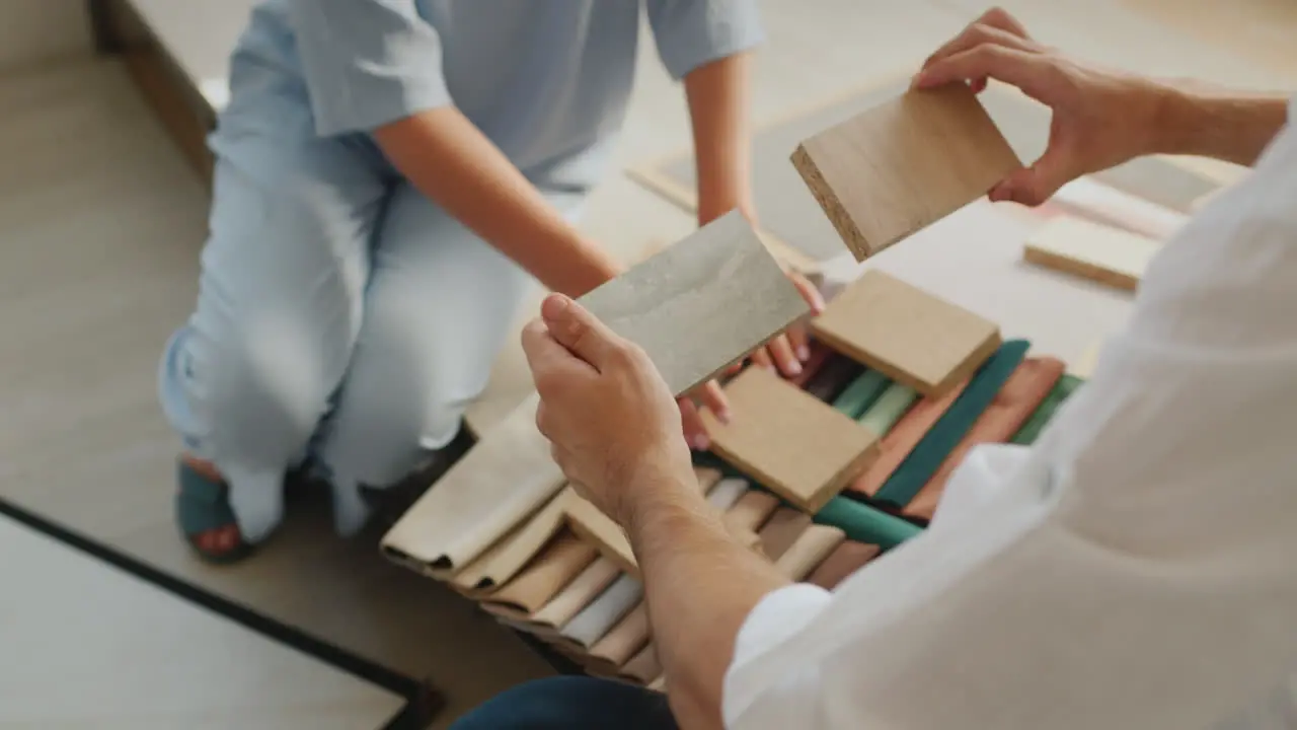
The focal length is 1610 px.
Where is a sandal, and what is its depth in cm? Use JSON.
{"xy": [208, 517], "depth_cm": 137.6}
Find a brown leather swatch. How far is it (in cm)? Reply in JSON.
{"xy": [992, 425], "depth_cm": 121.4}
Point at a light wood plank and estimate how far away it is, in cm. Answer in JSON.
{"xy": [904, 166], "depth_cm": 104.5}
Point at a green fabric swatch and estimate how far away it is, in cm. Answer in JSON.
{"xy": [952, 425], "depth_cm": 121.4}
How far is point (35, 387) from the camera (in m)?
1.54
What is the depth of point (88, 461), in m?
1.47
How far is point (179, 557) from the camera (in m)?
1.39
